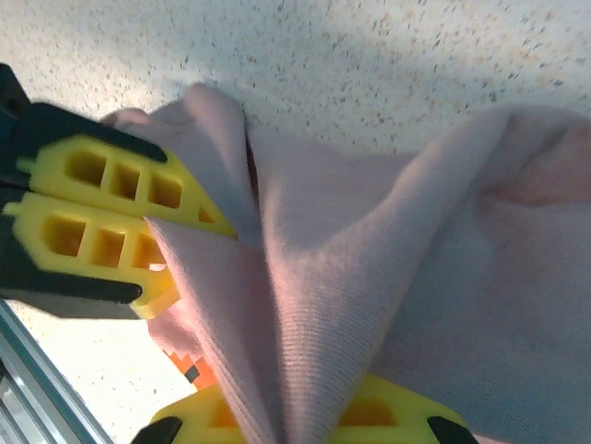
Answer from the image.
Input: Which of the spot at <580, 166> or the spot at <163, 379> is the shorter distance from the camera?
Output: The spot at <580, 166>
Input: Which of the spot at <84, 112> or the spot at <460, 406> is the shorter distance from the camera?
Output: The spot at <460, 406>
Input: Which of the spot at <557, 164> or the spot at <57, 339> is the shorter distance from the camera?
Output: The spot at <557, 164>
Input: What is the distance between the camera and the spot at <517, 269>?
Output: 173 mm
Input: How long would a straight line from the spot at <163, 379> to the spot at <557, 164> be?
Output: 285 mm
